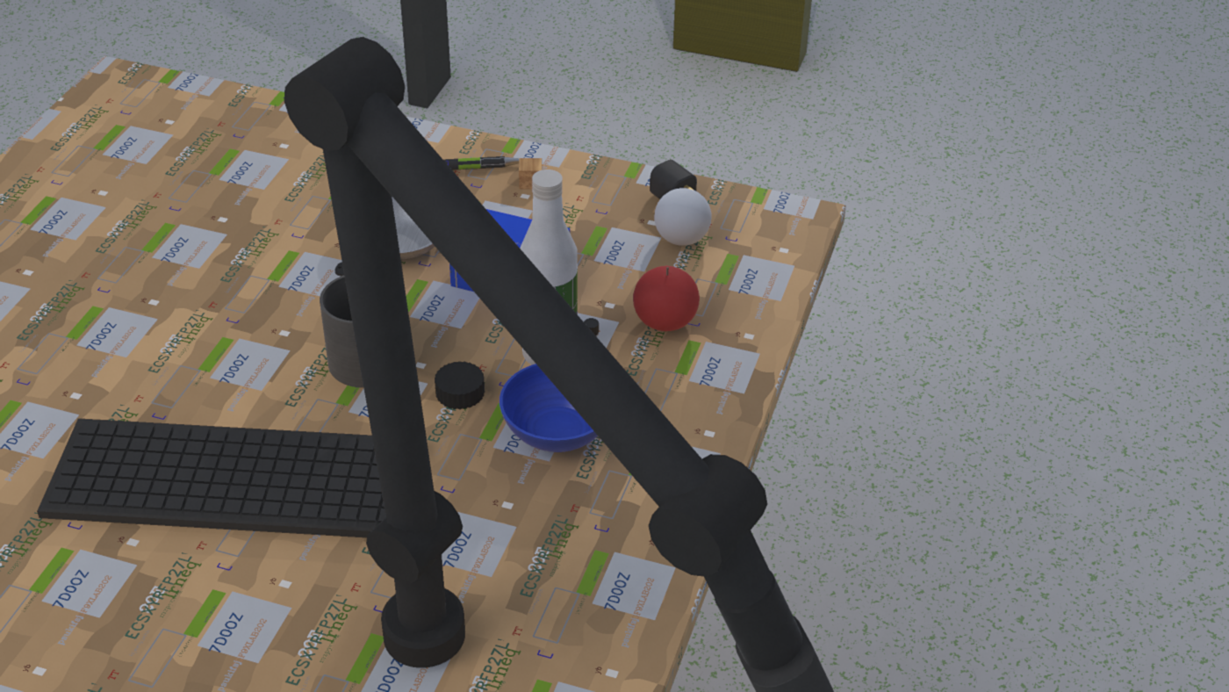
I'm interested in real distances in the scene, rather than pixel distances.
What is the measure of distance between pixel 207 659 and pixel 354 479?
237 mm

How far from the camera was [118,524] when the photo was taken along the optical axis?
5.348 feet

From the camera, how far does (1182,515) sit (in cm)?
252.9

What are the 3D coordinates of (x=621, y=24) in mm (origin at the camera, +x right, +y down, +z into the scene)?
(14, -686, 3574)

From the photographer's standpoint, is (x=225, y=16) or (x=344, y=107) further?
(x=225, y=16)

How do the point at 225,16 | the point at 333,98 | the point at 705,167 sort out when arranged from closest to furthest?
the point at 333,98 < the point at 705,167 < the point at 225,16

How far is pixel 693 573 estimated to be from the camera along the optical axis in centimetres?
112.4

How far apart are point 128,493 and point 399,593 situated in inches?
13.57

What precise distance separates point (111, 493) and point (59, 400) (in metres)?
0.176

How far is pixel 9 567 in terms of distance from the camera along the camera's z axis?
5.208 feet

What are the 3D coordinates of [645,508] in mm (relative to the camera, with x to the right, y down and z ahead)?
(31, 161, 1655)

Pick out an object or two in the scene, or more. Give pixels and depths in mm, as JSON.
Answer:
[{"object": "cap", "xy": [459, 385], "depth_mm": 1755}, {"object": "keyboard", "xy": [217, 479], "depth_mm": 1654}]

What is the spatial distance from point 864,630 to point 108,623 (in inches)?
45.79

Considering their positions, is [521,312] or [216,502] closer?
[521,312]

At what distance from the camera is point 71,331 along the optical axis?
184.2 cm

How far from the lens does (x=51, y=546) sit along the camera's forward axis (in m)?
1.608

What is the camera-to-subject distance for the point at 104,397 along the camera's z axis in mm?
1764

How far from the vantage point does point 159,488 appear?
164.3 centimetres
